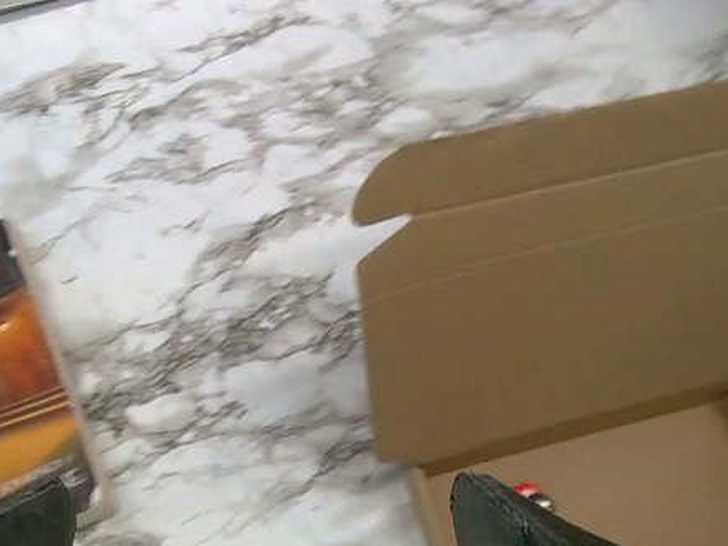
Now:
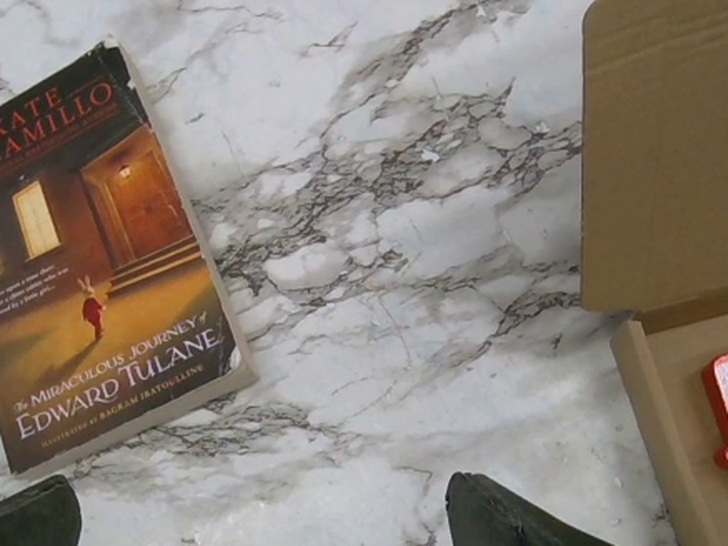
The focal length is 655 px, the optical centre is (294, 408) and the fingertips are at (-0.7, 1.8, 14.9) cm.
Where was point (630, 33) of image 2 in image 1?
[388, 279]
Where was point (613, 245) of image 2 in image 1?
[394, 414]
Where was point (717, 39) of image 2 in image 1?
[449, 283]
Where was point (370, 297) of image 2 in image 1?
[215, 441]
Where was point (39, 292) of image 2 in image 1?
out of view
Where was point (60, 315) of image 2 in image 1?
out of view
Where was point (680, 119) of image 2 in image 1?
[432, 330]
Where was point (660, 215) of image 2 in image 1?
[427, 393]
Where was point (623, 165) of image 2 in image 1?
[396, 360]
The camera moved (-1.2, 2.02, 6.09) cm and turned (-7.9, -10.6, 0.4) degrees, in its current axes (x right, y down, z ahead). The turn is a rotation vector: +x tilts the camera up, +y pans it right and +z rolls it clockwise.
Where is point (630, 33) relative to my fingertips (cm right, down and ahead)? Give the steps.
Same point in image 1: (388, 279)
Lens distortion: small
With the camera's turn undone = (388, 279) rotated by (7.9, 10.6, -0.4) degrees = (522, 172)
Parallax in y = 172 - 33 = 139 px
Pixels from centre = 172 - 408 = -236 px
Depth = (focal length * move down - pixels from centre * move ahead) / parallax = (655 * 2.02 - (-236) * 6.09) / 139 = (1323.1 - (-1437.24)) / 139 = 2760.34 / 139 = 19.9 cm
Right of the camera ≈ 10.4 cm
Down from the camera ≈ -11.6 cm
From the fingertips = (right, down, depth) - fingertips = (10.4, -11.6, 19.9) - (-0.7, 1.8, 14.9) = (11.1, -13.4, 5.0) cm
Would the fingertips close on that exact spot? no
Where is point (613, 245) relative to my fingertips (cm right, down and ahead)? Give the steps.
Same point in image 1: (394, 414)
Lens distortion: small
With the camera's turn undone = (394, 414) rotated by (7.9, 10.6, -0.4) degrees = (524, 320)
Parallax in x = 524 - 613 = -89 px
Pixels from centre = 524 - 294 = 230 px
Depth = (focal length * move right - pixels from centre * move ahead) / parallax = (655 * (-1.2) - 230 * 6.09) / (-89) = (-786 - 1400.7) / (-89) = -2186.7 / (-89) = 24.6 cm
Right of the camera = (x - centre x) * depth / focal length = (613 - 294) * 24.6 / 655 = 12.0 cm
Down from the camera = (y - centre y) * depth / focal length = (245 - 408) * 24.6 / 655 = -6.1 cm
From the fingertips = (right, down, depth) - fingertips = (12.0, -6.1, 24.6) - (-0.7, 1.8, 14.9) = (12.7, -7.9, 9.7) cm
Would the fingertips close on that exact spot? no
